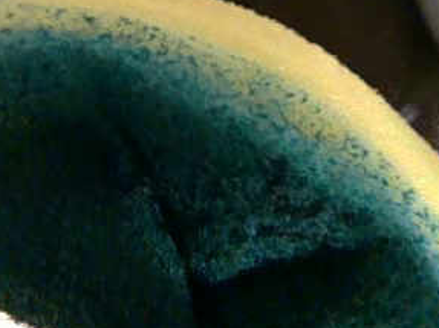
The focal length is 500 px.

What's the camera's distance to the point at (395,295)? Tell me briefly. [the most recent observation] 7.4 centimetres or so.
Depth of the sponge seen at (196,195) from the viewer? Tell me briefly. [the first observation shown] 7.0 centimetres.
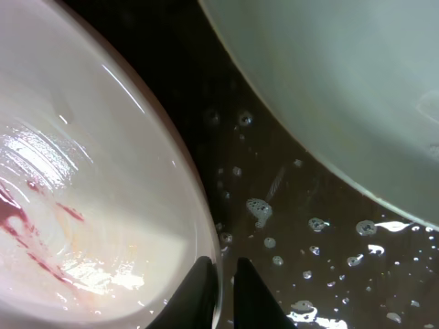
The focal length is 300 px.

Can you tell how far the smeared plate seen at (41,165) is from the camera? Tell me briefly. About 10.3 centimetres.
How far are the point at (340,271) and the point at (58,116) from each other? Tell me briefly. Around 10.7 centimetres, point to point.
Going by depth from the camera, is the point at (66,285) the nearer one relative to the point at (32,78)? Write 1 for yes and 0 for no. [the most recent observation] 0
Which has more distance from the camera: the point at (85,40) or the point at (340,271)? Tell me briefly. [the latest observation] the point at (340,271)
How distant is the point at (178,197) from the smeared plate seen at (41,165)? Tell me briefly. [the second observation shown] Roughly 5.0 centimetres.
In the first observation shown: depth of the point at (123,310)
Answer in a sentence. It's about 7.5 centimetres away.
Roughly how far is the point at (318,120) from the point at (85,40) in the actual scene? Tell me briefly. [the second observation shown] Approximately 6.6 centimetres.
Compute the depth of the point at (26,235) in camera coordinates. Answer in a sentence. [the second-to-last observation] I'd say 7.3 centimetres.
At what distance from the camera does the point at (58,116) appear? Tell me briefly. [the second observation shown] About 9.2 centimetres.
